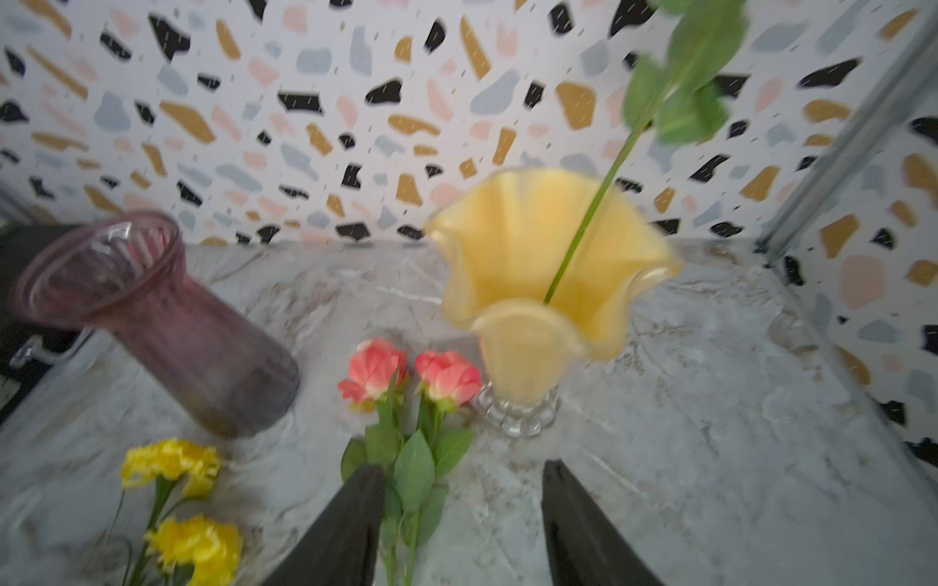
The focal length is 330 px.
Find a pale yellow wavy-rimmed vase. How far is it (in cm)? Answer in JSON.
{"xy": [503, 235], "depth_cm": 25.5}
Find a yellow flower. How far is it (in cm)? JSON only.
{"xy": [171, 458], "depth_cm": 30.0}
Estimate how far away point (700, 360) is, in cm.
38.6
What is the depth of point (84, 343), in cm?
45.3
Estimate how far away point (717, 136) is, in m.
0.418
